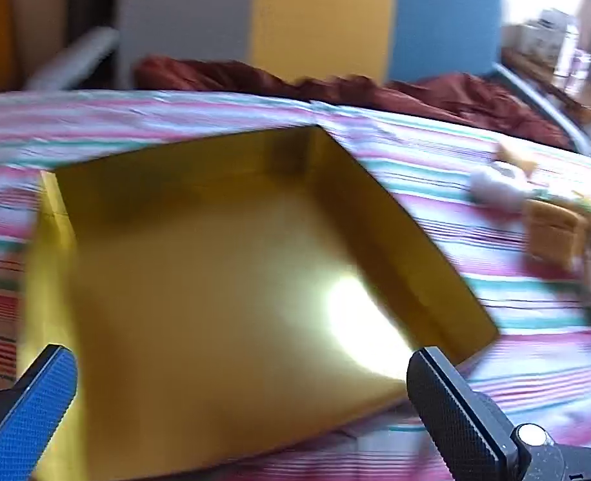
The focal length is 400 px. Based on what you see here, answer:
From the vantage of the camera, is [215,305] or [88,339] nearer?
[88,339]

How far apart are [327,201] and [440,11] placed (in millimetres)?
908

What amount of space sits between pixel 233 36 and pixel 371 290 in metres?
0.87

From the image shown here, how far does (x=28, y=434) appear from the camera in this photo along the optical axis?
70 millimetres

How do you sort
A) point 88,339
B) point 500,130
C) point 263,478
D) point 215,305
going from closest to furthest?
1. point 263,478
2. point 88,339
3. point 215,305
4. point 500,130

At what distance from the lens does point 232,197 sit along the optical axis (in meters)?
0.37

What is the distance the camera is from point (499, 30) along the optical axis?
38.42 inches

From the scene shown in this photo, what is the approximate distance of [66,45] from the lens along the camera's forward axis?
37.51 inches

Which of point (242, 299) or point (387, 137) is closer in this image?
point (242, 299)

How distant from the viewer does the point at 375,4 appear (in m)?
0.92

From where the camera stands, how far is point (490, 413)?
0.08 meters

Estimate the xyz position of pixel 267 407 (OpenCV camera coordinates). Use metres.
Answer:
(-0.015, 0.102, 0.228)

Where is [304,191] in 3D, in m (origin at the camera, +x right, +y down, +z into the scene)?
(0.009, -0.048, 0.389)

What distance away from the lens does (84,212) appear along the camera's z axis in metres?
0.33

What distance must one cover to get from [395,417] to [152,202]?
27.5 cm

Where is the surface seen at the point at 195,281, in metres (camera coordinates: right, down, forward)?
(-0.075, 0.031, 0.291)

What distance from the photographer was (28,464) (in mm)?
67

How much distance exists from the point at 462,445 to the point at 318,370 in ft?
0.59

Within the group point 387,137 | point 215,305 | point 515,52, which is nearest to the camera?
point 215,305

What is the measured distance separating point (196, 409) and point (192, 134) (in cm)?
33.2

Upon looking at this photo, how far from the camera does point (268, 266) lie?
12.30 inches

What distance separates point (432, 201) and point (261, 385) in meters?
0.28

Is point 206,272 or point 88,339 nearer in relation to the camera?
point 88,339
